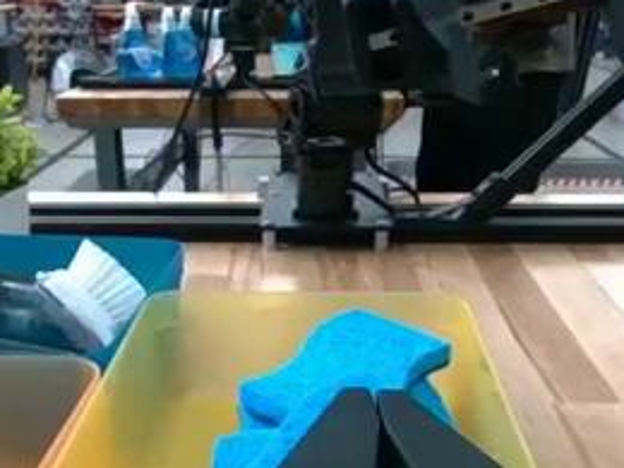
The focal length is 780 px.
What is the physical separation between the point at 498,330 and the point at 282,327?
0.193 metres

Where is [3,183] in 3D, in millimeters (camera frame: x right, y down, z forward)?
(-288, -46, 730)

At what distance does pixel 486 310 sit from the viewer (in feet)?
2.040

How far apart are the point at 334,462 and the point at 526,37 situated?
41.0 cm

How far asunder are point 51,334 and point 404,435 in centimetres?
44.9

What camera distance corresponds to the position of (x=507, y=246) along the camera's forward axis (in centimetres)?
77.3

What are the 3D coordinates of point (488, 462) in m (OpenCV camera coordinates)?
(0.018, 0.024, 0.080)

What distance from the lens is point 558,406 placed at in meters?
0.485

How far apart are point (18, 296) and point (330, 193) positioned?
33.9cm

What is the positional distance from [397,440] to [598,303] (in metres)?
0.598

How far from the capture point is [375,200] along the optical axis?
77.5 cm

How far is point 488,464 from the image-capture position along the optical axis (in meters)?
0.079

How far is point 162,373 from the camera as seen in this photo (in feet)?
1.531

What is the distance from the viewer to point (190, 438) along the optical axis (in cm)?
43.8

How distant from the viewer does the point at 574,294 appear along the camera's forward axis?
65.5cm

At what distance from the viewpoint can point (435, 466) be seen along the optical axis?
78 mm

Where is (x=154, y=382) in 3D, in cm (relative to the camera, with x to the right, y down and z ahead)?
(-9.2, 8.7, 44.9)
